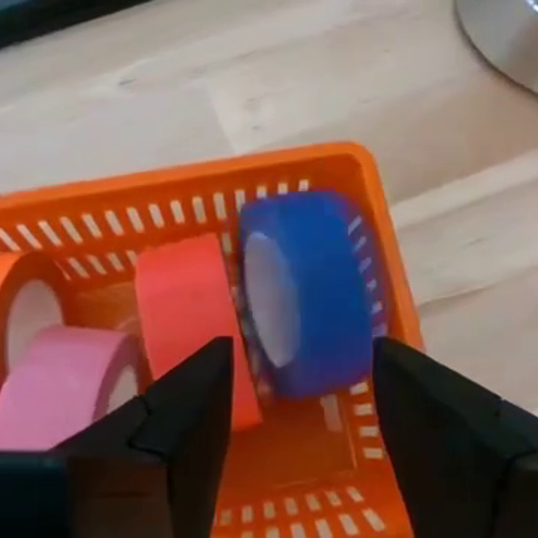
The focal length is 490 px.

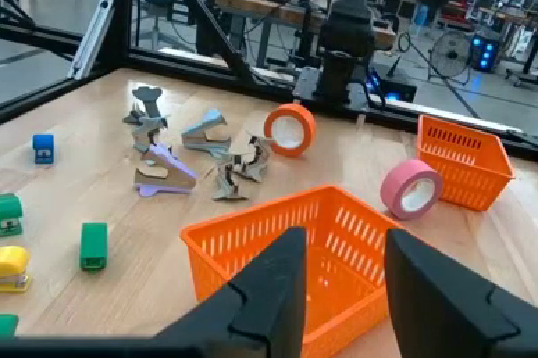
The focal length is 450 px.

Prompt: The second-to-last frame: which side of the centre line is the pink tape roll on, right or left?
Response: Left.

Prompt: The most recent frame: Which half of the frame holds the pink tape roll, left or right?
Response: Right.

